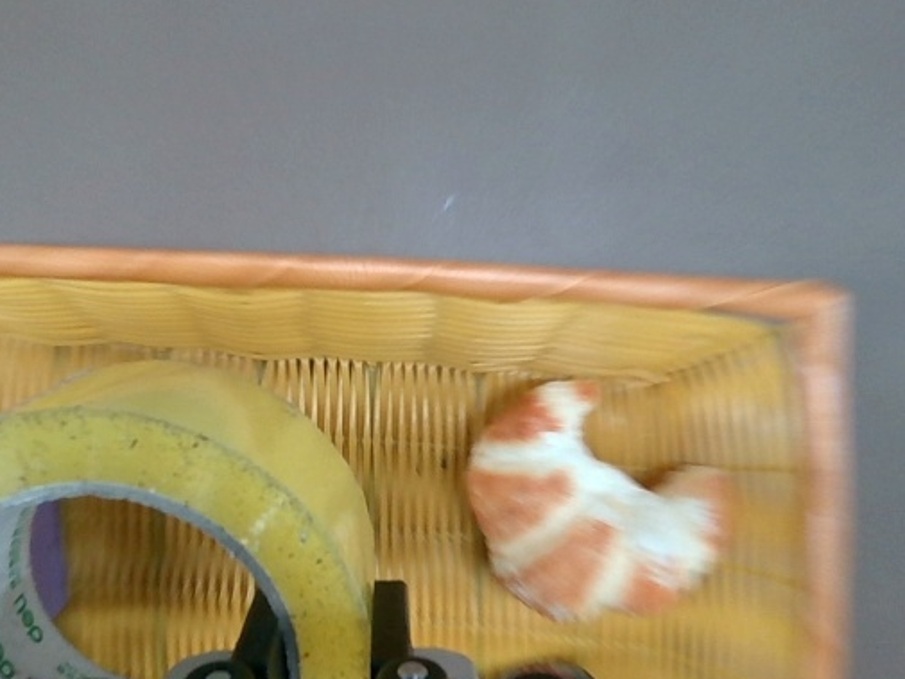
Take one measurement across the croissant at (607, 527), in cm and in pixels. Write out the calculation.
Real size ≈ 9.5 cm
Edges: (477, 439), (694, 585)
Size in pixels = sqrt((694 - 477)^2 + (585 - 439)^2) = 262 px
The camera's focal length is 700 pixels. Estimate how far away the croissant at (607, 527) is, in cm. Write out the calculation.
Distance = focal length * real size / size in pixels = 700 * 9.5 / 262 = 25.4 cm
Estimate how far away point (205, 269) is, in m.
0.220
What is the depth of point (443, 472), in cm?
29.5
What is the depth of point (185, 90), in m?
0.286
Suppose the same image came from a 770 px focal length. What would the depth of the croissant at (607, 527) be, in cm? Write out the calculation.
Distance = focal length * real size / size in pixels = 770 * 9.5 / 262 = 27.9 cm
